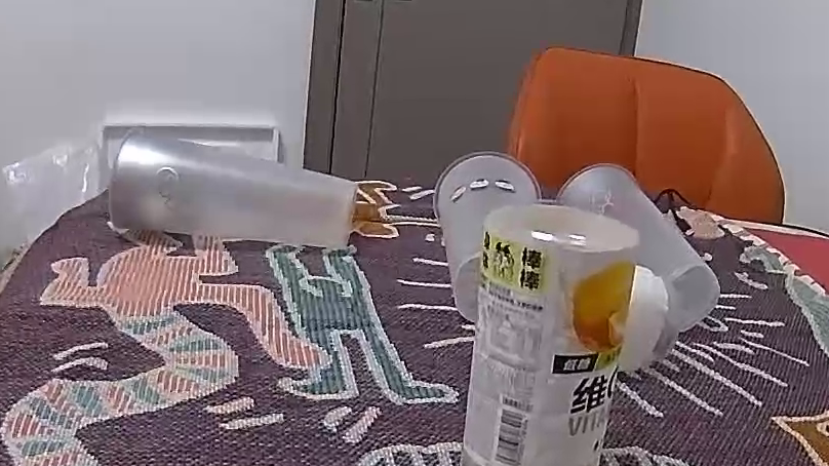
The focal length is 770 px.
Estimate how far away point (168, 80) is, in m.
1.81
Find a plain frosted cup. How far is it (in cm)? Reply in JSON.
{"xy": [175, 185], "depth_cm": 55.4}
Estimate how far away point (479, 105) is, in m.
1.96
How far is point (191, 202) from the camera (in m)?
0.56
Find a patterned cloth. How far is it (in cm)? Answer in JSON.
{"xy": [267, 408], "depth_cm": 38.2}
